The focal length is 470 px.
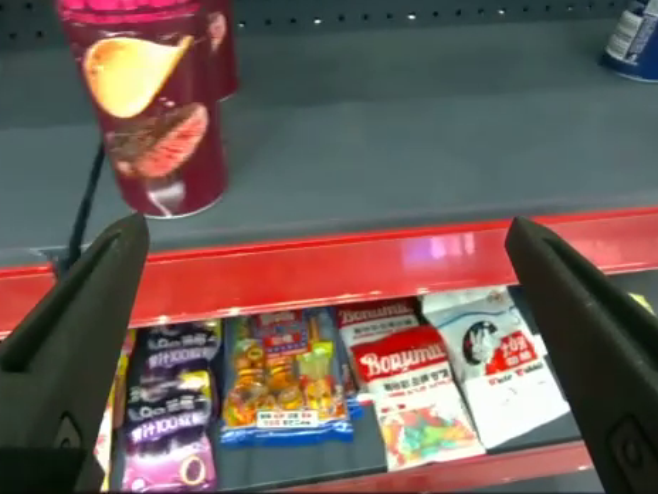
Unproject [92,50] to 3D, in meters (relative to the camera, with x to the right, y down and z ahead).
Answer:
(-0.104, -0.087, 0.197)

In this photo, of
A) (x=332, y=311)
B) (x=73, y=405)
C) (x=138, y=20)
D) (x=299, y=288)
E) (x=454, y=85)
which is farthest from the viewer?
(x=332, y=311)

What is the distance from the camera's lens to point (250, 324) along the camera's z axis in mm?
651

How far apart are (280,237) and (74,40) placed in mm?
135

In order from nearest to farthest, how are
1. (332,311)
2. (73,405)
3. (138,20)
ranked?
(73,405), (138,20), (332,311)

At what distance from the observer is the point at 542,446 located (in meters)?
0.61

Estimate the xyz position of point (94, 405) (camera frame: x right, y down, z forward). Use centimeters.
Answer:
(-4.6, 3.1, 8.7)

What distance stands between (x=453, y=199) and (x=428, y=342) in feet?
1.32

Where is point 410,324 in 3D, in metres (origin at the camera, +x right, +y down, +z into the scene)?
(0.116, 0.113, 0.685)

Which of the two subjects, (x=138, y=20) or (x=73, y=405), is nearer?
(x=73, y=405)

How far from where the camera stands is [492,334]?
663 mm

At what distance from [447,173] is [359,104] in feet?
0.35

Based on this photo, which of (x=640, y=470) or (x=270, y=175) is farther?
(x=270, y=175)

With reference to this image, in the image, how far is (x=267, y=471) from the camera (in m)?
0.55

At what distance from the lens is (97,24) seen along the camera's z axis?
0.619 ft

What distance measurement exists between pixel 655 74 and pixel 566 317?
0.41m

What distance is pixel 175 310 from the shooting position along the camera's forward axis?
9.71 inches

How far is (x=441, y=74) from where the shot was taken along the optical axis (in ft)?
1.35

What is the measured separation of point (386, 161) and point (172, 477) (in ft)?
1.49

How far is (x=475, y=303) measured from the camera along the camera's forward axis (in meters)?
0.69

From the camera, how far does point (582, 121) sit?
36.1cm

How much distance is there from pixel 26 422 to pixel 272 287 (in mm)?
189

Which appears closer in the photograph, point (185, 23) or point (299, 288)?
point (185, 23)
